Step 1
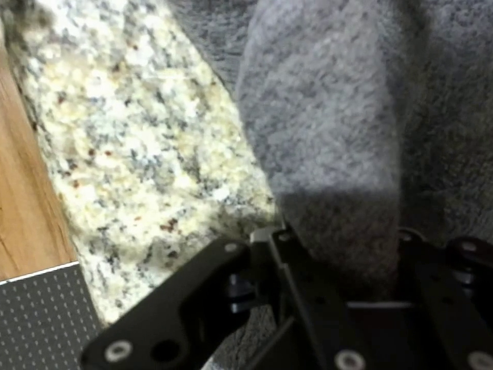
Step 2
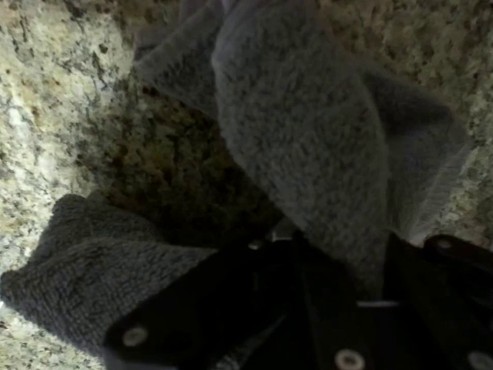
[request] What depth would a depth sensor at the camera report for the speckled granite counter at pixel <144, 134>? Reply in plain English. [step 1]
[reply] The speckled granite counter at pixel <144, 134> is at a depth of 16.0 cm.
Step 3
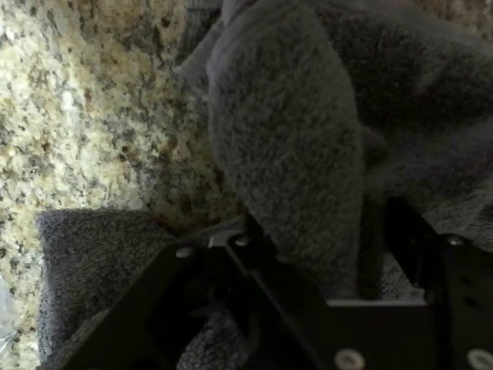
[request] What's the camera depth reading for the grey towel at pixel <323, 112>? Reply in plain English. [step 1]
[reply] The grey towel at pixel <323, 112> has a depth from the camera of 10.7 cm.
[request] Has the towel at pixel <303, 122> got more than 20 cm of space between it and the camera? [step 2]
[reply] No.
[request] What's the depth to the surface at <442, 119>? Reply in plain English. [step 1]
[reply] The surface at <442, 119> sits 14.9 cm from the camera.
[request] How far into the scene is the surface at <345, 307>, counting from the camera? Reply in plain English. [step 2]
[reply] Measured from the camera, the surface at <345, 307> is 8.5 cm away.
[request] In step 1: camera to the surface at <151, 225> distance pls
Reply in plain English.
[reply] From where the picture was taken, the surface at <151, 225> is about 16.8 cm away.
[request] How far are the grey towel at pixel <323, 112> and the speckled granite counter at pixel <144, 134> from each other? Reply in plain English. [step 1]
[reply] The direct distance between the grey towel at pixel <323, 112> and the speckled granite counter at pixel <144, 134> works out to 8.4 cm.
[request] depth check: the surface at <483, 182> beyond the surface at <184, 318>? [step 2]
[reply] Yes.
